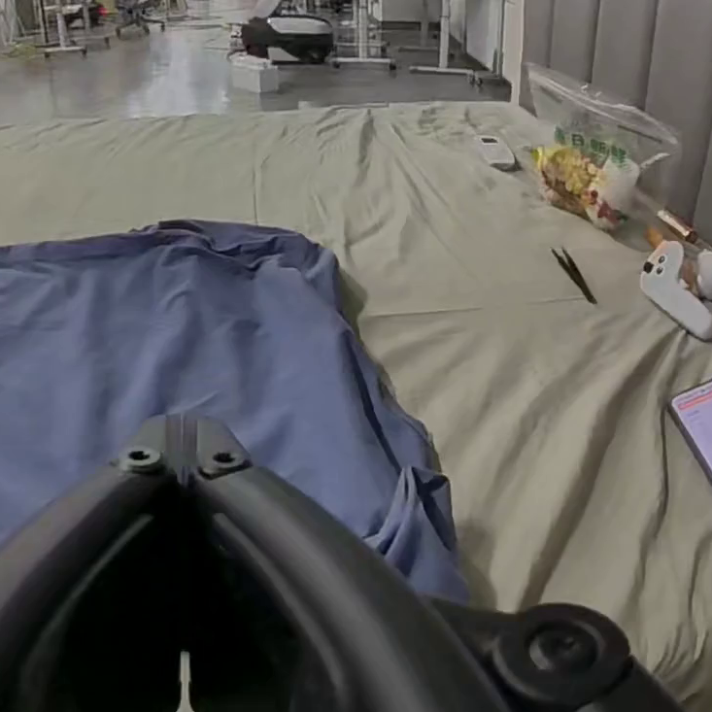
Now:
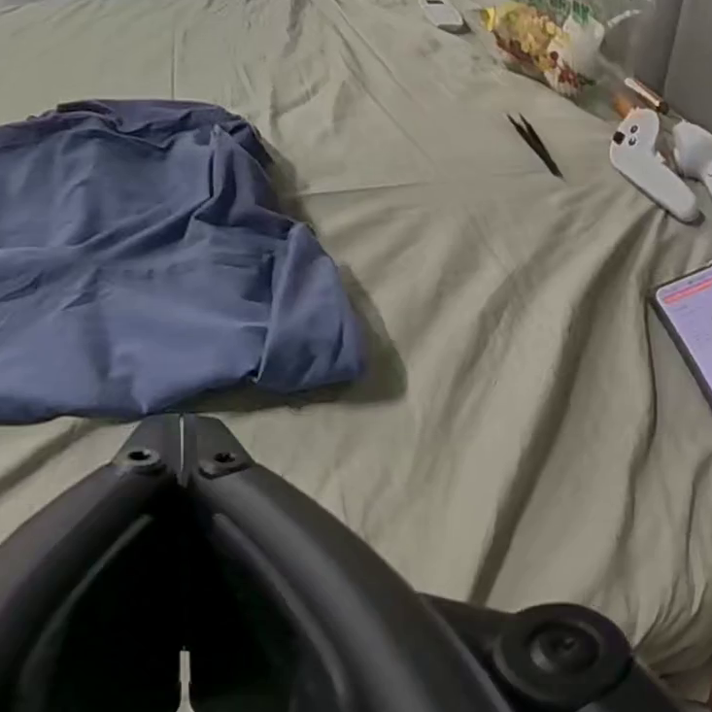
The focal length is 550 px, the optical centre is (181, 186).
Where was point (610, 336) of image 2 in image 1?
[630, 436]
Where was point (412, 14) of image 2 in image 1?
[468, 151]
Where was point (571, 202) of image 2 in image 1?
[603, 325]
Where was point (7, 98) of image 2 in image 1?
[102, 208]
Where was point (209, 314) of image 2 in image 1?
[296, 411]
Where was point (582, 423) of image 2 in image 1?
[602, 505]
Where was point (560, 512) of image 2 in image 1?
[582, 574]
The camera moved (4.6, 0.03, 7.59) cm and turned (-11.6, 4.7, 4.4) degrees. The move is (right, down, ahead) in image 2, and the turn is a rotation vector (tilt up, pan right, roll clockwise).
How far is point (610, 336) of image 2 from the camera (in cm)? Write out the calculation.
Same point in image 1: (630, 436)
Lens distortion: too large to triangulate
Depth ≈ 28.6 cm
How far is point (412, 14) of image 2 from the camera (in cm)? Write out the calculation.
Same point in image 1: (468, 151)
Lens distortion: too large to triangulate
Depth ≈ 79.4 cm
